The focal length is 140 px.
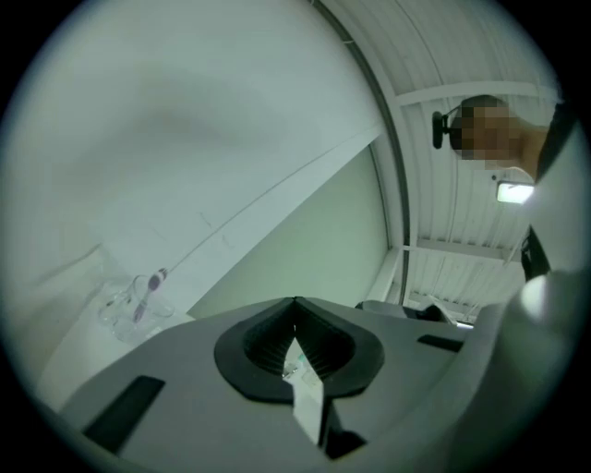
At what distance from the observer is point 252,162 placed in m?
0.33

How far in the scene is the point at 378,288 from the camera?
1.48m

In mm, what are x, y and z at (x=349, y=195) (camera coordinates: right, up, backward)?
(423, 271, -963)

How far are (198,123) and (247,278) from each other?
0.54m

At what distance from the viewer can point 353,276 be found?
45.15 inches

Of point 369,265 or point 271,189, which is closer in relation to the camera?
point 271,189

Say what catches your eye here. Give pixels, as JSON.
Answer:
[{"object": "purple-headed toothbrush", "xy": [146, 294]}, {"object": "cup", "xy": [125, 312]}]

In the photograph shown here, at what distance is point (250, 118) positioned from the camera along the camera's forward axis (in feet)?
1.02

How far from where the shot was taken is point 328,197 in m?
0.81

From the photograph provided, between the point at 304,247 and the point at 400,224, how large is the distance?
5.034 ft

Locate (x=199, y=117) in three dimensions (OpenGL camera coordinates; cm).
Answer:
(-21.8, 26.8, -23.2)

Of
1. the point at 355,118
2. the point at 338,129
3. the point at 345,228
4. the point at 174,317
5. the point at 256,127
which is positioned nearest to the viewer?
the point at 174,317

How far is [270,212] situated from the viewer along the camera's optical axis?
38.1 centimetres

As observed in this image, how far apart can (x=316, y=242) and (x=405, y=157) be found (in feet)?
4.37

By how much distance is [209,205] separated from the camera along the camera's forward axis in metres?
0.28

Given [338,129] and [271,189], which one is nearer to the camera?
[271,189]

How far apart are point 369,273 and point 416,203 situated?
1.00 m

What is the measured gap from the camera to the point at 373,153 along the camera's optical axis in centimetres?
117.9
